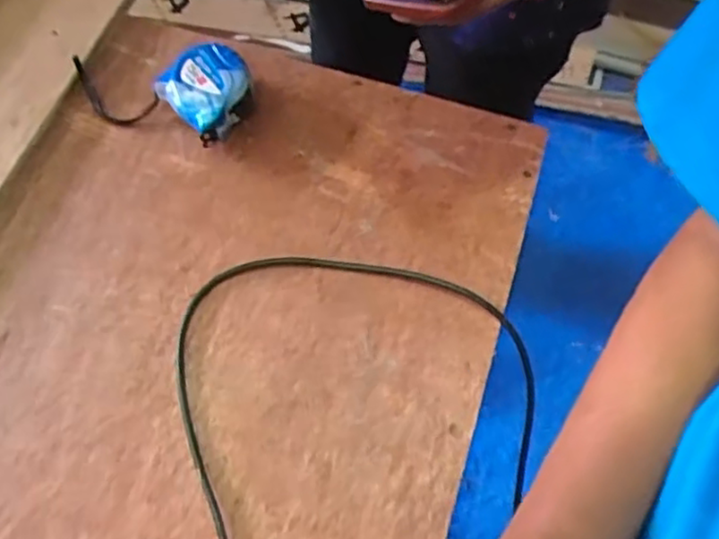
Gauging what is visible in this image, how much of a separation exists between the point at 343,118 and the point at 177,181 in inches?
6.62

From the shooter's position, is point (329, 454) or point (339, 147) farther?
point (339, 147)

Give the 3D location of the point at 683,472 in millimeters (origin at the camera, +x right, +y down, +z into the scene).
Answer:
(141, 88, 304)

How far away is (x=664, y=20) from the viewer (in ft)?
5.338

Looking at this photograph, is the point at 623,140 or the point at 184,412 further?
the point at 623,140

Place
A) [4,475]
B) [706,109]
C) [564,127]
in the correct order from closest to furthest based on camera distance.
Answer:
[706,109] < [4,475] < [564,127]

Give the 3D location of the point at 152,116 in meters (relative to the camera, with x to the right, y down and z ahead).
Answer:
(-0.196, -0.144, 0.661)

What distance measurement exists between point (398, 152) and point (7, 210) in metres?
0.346

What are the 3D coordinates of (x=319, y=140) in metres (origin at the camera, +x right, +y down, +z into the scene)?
(-0.038, -0.122, 0.657)

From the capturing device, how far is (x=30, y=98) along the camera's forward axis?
0.652 meters

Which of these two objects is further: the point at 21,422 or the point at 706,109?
the point at 21,422

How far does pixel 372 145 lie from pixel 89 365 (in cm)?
31.5

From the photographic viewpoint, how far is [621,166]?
154.6 cm

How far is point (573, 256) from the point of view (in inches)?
56.58

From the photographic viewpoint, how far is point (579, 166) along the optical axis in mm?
1531

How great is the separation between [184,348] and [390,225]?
20.7 cm

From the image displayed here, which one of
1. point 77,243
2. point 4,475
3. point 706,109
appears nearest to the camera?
point 706,109

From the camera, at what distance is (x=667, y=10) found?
5.218 feet

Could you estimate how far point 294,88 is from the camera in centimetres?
67.8

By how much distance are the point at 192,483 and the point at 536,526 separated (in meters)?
0.302

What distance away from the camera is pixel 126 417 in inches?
21.47

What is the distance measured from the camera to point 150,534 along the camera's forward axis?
1.678ft

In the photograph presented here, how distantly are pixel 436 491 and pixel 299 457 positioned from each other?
4.21 inches
